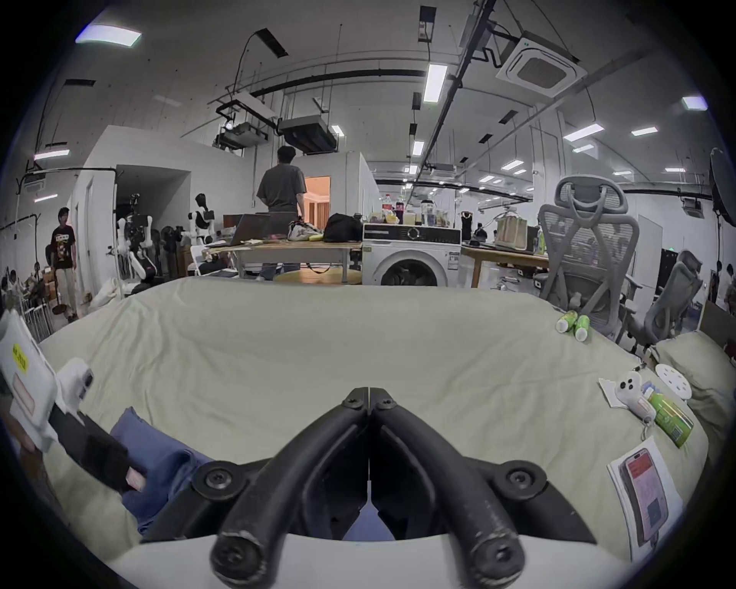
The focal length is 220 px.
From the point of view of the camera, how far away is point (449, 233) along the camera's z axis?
3.863 feet

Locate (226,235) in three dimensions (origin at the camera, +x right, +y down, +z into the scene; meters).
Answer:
(-2.908, -1.221, 3.786)

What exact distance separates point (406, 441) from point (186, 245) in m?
5.13

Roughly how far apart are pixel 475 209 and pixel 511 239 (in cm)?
662.2

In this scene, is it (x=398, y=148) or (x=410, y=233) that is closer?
(x=410, y=233)

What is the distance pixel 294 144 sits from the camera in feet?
14.92

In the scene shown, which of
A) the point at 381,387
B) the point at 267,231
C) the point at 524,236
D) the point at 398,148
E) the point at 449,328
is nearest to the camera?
the point at 381,387

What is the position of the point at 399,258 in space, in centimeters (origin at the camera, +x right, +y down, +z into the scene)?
(18.3, -21.1, 124.8)

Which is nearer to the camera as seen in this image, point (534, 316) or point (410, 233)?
point (534, 316)

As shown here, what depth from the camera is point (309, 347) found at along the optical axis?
427 millimetres

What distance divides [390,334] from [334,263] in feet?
2.95

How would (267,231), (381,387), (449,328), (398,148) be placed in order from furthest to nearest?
1. (398,148)
2. (267,231)
3. (449,328)
4. (381,387)

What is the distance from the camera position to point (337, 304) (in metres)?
0.70

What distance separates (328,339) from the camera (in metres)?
0.47

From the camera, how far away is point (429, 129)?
5447 mm

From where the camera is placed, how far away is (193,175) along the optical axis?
3.23m

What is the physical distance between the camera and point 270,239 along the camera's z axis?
128.8 centimetres

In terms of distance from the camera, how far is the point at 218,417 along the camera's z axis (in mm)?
224

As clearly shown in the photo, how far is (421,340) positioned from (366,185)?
6691 millimetres

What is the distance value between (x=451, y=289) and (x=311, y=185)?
232.83 inches

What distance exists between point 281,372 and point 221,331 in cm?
24.8

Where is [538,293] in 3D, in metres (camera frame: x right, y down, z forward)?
(2.983, -0.024, 3.061)
